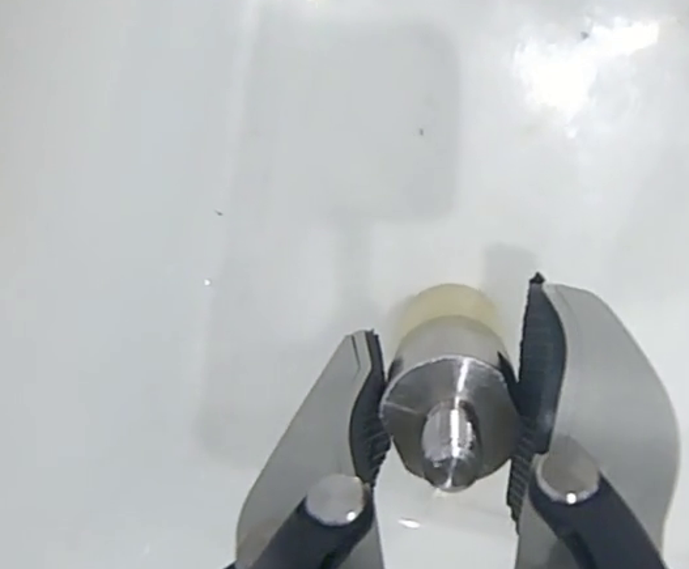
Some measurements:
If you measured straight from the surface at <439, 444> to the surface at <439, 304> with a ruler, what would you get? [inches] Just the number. 1.9
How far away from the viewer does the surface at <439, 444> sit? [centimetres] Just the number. 9.9
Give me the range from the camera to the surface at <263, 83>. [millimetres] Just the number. 139
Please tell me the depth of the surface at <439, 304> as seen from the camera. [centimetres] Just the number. 14.3
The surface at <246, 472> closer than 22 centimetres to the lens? Yes
